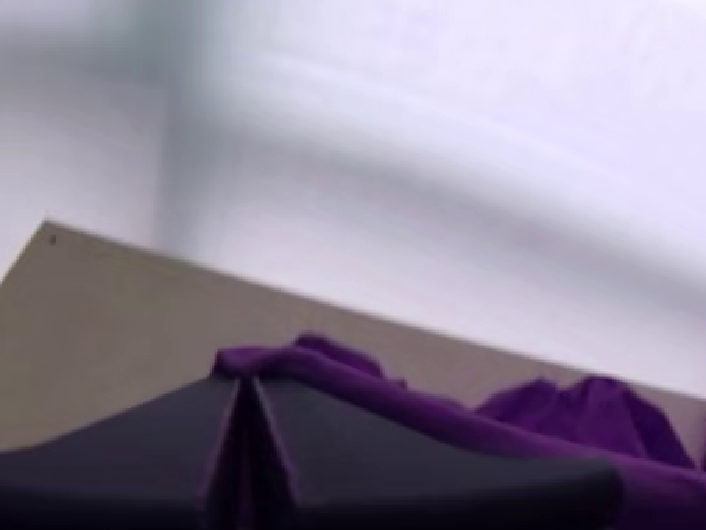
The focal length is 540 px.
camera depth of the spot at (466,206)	0.568 m
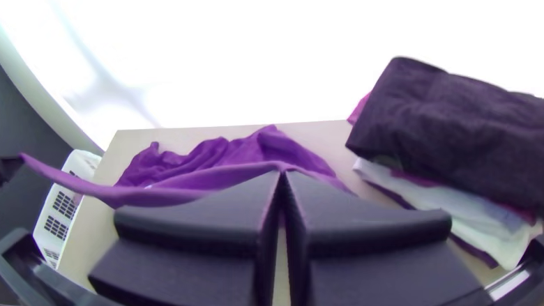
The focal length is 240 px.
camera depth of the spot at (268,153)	0.479 m
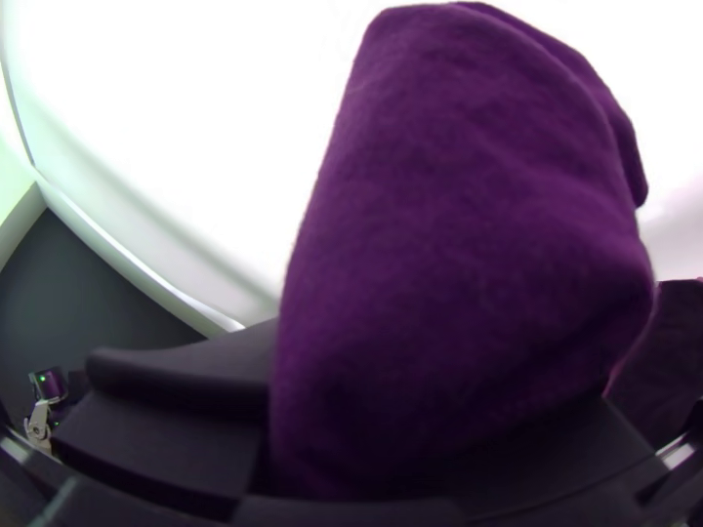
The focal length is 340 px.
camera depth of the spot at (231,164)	0.452 m
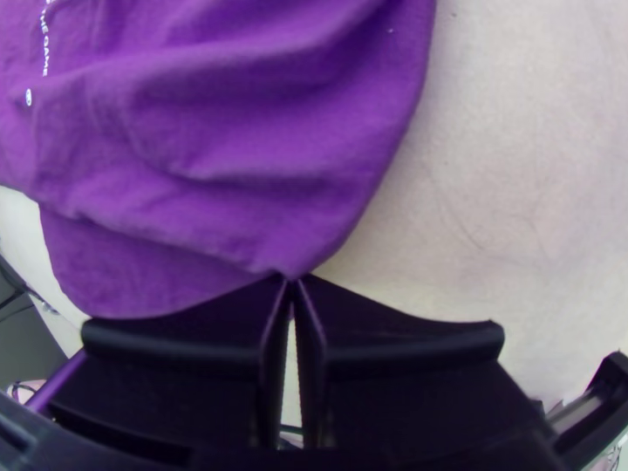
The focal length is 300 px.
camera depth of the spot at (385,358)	0.040 m
